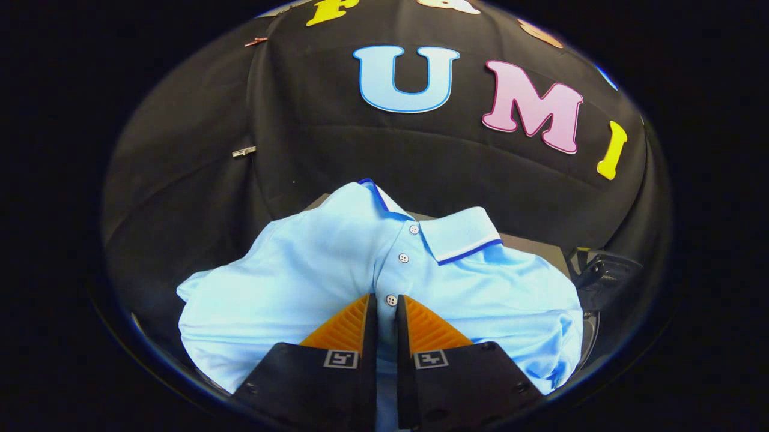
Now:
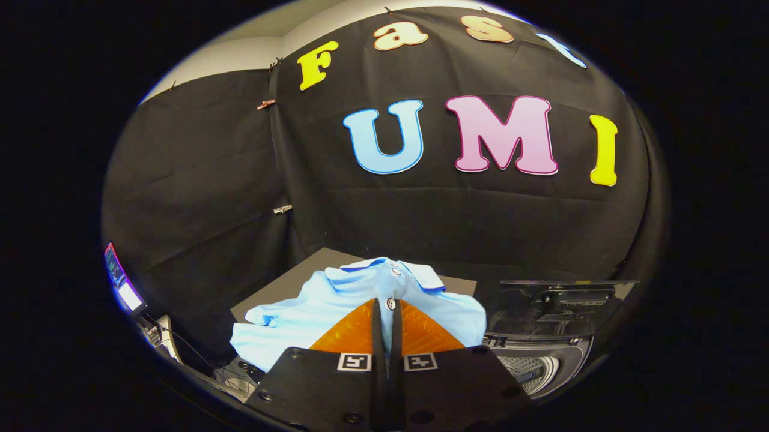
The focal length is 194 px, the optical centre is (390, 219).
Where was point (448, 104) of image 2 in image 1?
[489, 63]
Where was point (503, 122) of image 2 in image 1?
[540, 96]
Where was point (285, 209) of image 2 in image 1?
[247, 151]
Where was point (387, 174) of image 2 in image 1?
[398, 112]
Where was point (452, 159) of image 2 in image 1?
[480, 113]
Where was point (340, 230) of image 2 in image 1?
[315, 179]
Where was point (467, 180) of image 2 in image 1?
[489, 138]
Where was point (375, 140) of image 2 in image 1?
[391, 75]
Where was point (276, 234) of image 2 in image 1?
[232, 182]
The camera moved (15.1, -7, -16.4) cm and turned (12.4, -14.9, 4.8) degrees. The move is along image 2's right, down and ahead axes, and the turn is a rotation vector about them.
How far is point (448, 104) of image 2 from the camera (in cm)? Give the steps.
Same point in image 1: (489, 63)
Lens distortion: too large to triangulate
Depth ≈ 51.8 cm
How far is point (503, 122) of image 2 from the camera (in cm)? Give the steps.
Same point in image 1: (540, 96)
Lens distortion: too large to triangulate
Depth ≈ 46.9 cm
